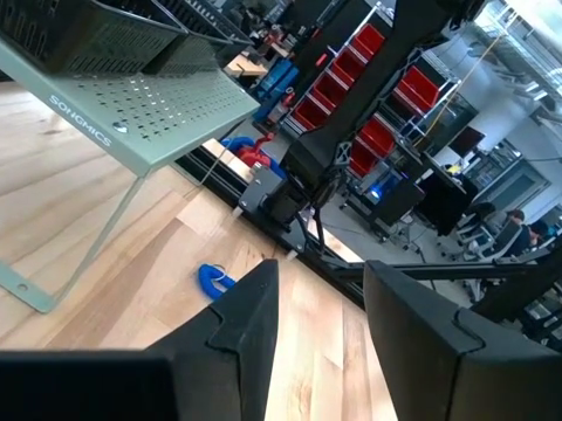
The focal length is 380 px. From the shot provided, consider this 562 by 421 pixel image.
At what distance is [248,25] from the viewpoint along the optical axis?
2.088 m

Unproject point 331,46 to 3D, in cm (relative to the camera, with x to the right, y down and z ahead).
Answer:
(49.6, -159.8, 367.3)

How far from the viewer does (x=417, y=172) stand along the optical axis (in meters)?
3.740

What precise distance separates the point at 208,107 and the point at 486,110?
4.445 meters

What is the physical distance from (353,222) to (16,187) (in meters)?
3.532

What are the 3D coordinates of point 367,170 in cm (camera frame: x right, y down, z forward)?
(91.4, -42.9, 401.3)

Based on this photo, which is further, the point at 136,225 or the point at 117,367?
the point at 136,225

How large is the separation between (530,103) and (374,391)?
4.497 meters

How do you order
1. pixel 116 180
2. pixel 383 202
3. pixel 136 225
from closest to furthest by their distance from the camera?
1. pixel 136 225
2. pixel 116 180
3. pixel 383 202

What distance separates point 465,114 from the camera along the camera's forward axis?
405.1 centimetres

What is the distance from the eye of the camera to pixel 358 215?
4000mm

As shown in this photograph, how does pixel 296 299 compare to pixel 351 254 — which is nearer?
pixel 296 299

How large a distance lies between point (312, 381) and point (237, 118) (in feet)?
0.969

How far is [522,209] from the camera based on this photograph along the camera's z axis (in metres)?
3.975

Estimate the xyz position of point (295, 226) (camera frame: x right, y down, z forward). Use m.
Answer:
(0.024, 0.026, 0.620)

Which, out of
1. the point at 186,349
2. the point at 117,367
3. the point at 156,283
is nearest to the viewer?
the point at 117,367

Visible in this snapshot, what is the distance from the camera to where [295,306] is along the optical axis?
498 millimetres

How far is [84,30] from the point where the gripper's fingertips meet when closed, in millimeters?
183

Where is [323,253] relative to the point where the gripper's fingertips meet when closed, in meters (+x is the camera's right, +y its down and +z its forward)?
(0.058, 0.050, 0.513)

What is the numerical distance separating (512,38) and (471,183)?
1.550 meters

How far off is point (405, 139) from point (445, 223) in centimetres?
96.1

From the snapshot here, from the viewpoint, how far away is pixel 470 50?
154.48 inches

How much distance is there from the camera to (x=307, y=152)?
53.1cm

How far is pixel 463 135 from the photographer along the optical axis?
146.82 inches

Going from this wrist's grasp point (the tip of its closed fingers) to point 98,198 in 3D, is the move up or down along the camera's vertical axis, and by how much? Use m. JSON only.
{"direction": "up", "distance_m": 0.033}

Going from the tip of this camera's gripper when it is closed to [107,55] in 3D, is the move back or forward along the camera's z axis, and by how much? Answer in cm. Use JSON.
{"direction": "forward", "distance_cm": 12.5}

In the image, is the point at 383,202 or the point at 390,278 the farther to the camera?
the point at 383,202
